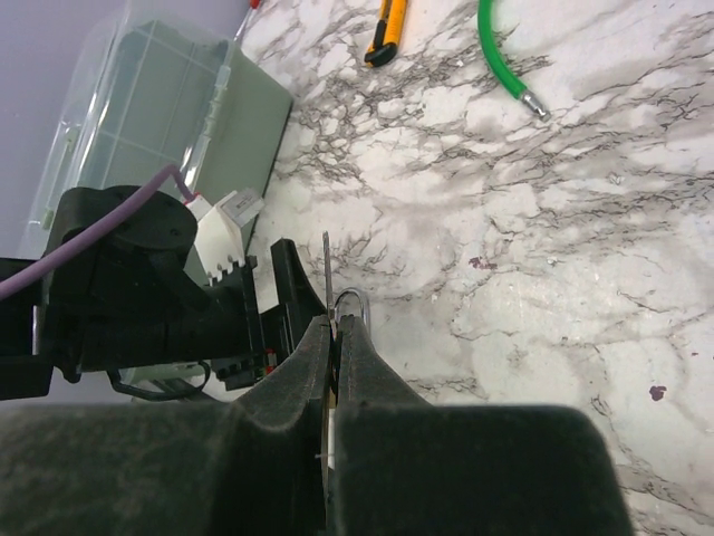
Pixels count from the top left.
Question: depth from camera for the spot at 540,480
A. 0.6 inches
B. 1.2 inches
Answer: B. 1.2 inches

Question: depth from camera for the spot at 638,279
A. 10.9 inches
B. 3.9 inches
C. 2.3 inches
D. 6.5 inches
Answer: A. 10.9 inches

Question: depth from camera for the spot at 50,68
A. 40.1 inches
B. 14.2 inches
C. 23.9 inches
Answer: C. 23.9 inches

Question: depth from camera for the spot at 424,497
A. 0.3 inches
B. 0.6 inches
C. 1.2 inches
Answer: C. 1.2 inches

